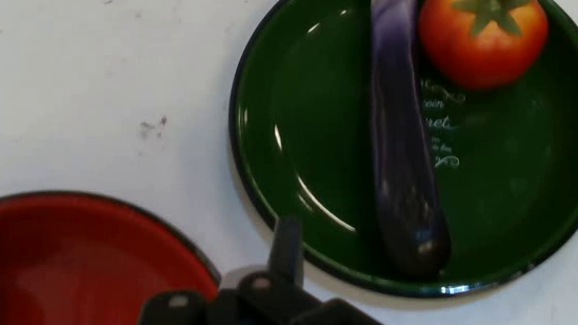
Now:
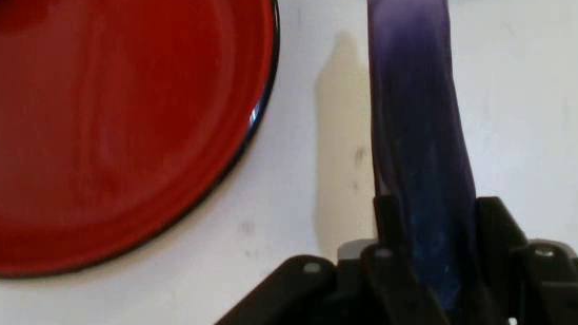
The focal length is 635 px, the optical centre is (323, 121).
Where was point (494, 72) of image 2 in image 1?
out of view
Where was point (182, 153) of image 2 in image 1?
out of view
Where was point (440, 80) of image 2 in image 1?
moved
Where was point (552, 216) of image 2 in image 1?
out of view
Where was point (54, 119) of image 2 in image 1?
out of view
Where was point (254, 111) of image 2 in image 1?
out of view
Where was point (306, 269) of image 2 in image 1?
on the gripper
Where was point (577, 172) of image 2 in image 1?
out of view
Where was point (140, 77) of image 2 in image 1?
out of view
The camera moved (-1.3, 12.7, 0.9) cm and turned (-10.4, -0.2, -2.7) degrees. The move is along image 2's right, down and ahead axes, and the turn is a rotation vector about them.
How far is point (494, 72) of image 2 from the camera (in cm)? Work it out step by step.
Match in image 1: out of view, so can't triangulate
Depth ≈ 35.9 cm
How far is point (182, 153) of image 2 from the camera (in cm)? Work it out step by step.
Match in image 1: out of view, so can't triangulate
Depth ≈ 34.9 cm
